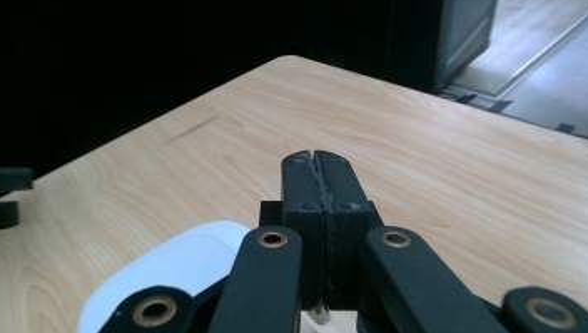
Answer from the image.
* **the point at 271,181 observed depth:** 15.0 in.
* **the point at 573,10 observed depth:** 86.3 in.
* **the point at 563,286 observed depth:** 10.0 in.
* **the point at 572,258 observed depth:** 10.6 in.
